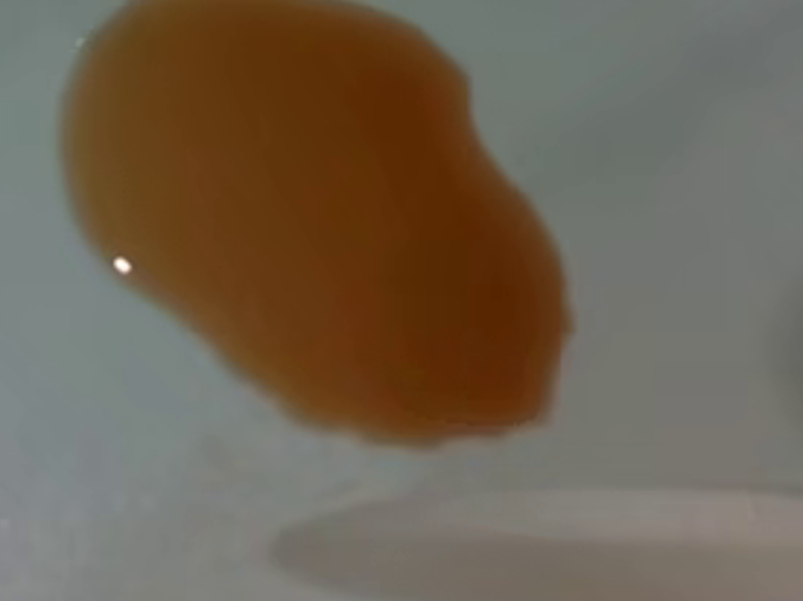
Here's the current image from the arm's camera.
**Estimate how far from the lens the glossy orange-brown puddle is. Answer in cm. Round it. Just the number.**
24

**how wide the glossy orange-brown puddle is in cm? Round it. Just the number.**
5

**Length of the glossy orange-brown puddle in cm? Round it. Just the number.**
8

